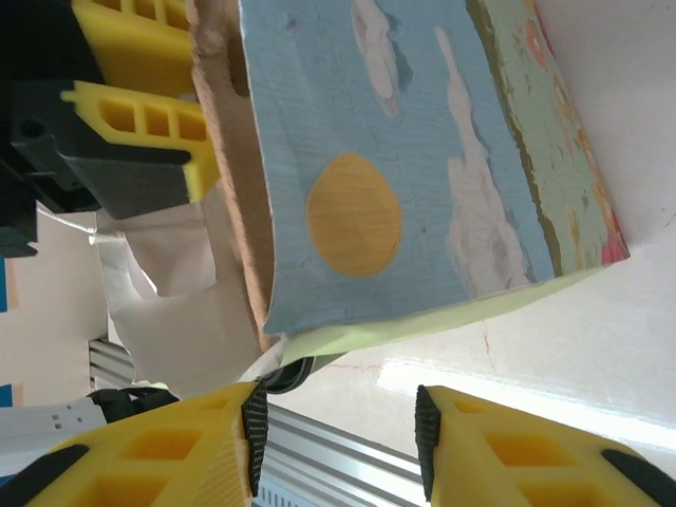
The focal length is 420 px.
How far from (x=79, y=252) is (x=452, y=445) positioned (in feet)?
2.85

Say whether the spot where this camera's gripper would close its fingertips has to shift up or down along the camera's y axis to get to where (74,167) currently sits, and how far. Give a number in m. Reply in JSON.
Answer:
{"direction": "up", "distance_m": 0.059}

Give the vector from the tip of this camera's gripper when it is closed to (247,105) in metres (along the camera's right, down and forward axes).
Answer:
(-0.029, -0.081, 0.038)

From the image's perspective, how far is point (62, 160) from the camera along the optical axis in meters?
0.13

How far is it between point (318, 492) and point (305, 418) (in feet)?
0.27

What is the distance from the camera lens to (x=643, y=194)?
26.6 centimetres

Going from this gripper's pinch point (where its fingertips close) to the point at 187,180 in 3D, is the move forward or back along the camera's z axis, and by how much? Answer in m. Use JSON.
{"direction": "forward", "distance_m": 0.052}

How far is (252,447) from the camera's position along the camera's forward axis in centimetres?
8.2

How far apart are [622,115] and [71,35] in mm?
309

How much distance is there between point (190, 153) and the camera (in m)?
0.14

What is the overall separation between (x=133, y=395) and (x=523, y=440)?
53.8cm

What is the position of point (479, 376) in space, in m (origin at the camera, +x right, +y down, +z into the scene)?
(0.117, 0.101, 0.339)

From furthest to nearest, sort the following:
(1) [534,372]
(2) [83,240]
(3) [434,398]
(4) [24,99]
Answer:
(2) [83,240] > (1) [534,372] > (4) [24,99] > (3) [434,398]

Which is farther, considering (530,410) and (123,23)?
(530,410)

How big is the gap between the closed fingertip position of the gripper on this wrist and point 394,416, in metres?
0.33

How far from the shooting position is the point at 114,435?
0.07m

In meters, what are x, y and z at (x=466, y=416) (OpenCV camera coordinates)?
(0.023, 0.029, 0.073)

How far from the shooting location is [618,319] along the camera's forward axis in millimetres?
278

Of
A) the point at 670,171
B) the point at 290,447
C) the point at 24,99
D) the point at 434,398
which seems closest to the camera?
the point at 434,398

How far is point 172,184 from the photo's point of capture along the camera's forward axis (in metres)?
0.15

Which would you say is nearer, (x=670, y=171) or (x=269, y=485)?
(x=670, y=171)

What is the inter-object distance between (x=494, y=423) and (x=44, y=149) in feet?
0.45

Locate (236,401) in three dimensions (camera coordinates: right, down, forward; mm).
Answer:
(-19, 28, 78)

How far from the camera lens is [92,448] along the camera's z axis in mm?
62

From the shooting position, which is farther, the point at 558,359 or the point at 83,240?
the point at 83,240

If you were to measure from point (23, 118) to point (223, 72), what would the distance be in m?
0.06

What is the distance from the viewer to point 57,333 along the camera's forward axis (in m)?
0.75
